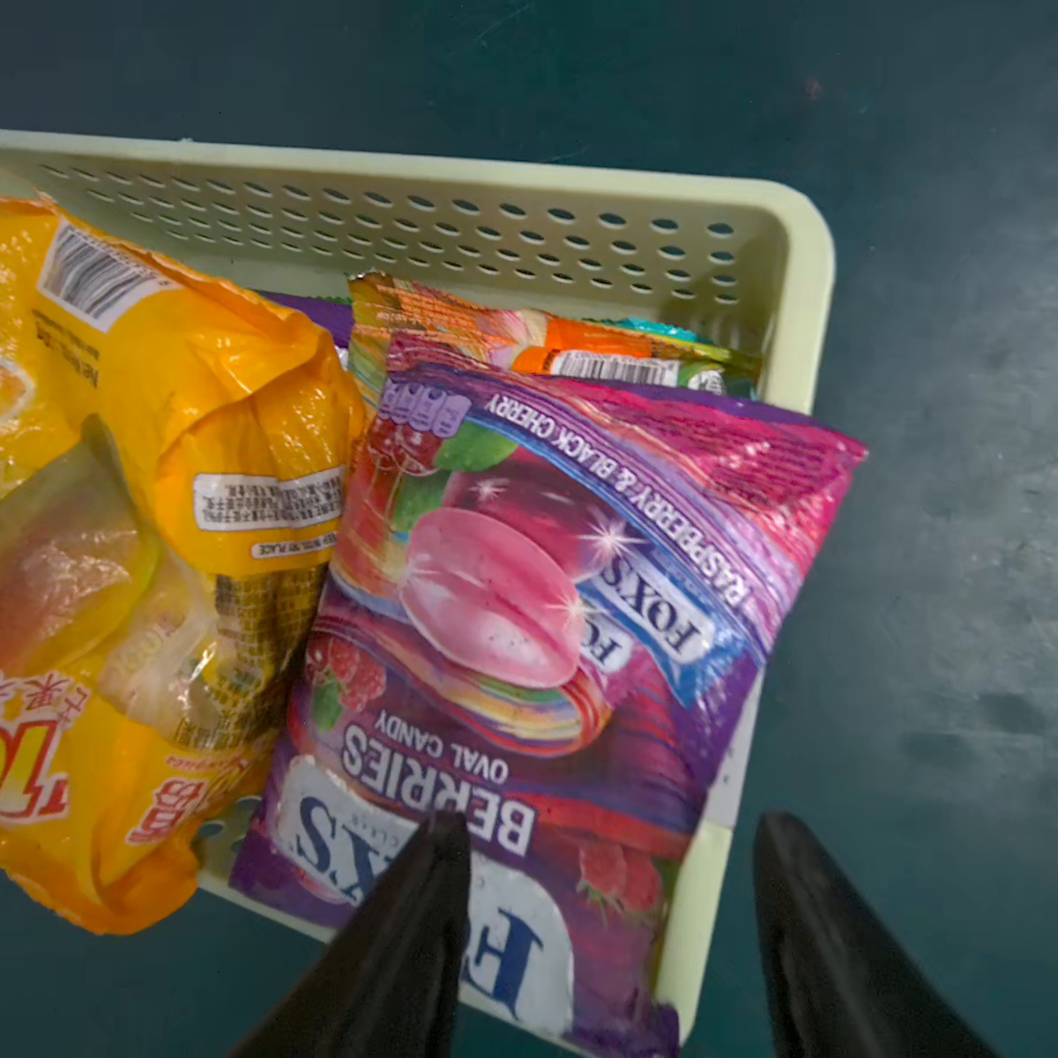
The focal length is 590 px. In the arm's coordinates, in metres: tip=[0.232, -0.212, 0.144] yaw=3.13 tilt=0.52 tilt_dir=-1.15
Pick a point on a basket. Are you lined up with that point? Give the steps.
Basket: at (416, 219)
Where the gripper would land: (646, 768)
Gap right in the image ~ -0.076 m
Gap up in the image ~ 0.132 m
Image right, in the arm's axes = (cos(yaw), sin(yaw)) = (cos(3.13), sin(3.13)) = (-1.000, 0.012)
Image up, in the arm's axes = (-sin(yaw), cos(yaw)) = (-0.012, -1.000)
Move = gap right * image right + gap up * image up = -0.076 * (-1.000, 0.012) + 0.132 * (-0.012, -1.000) = (0.074, -0.133) m
Target = tip + move = (0.232, -0.212) + (0.074, -0.133) = (0.306, -0.345) m
Distance to move = sqrt(0.074**2 + (-0.133)**2) = 0.152 m
Lined up (within 0.02 m)? 0.152 >= 0.02, so no
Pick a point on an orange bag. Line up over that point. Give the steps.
Orange bag: at (49, 512)
Where the gripper would land: (646, 768)
Gap right in the image ~ -0.151 m
Gap up in the image ~ 0.050 m
Image right, in the arm's axes = (cos(yaw), sin(yaw)) = (cos(3.13), sin(3.13)) = (-1.000, 0.012)
Image up, in the arm's axes = (-sin(yaw), cos(yaw)) = (-0.012, -1.000)
Move = gap right * image right + gap up * image up = -0.151 * (-1.000, 0.012) + 0.050 * (-0.012, -1.000) = (0.150, -0.052) m
Target = tip + move = (0.232, -0.212) + (0.150, -0.052) = (0.382, -0.264) m
Distance to move = sqrt(0.150**2 + (-0.052)**2) = 0.159 m
Lined up already (within 0.02 m)? 0.159 >= 0.02, so no
